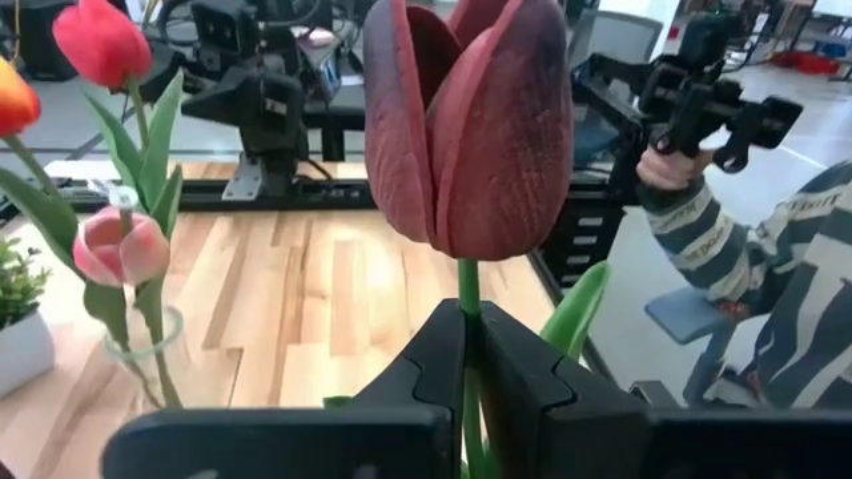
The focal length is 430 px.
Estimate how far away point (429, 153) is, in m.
0.085
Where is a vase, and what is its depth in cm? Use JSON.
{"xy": [167, 374], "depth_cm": 28.6}
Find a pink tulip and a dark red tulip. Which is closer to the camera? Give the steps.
Pink tulip: pixel (120, 258), depth ≈ 19.1 cm
Dark red tulip: pixel (469, 155), depth ≈ 8.1 cm
Depths: 8.1 < 19.1
Answer: dark red tulip
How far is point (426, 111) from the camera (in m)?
0.088
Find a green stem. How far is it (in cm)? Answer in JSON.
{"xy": [131, 80], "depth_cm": 24.8}
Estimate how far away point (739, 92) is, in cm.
53.1
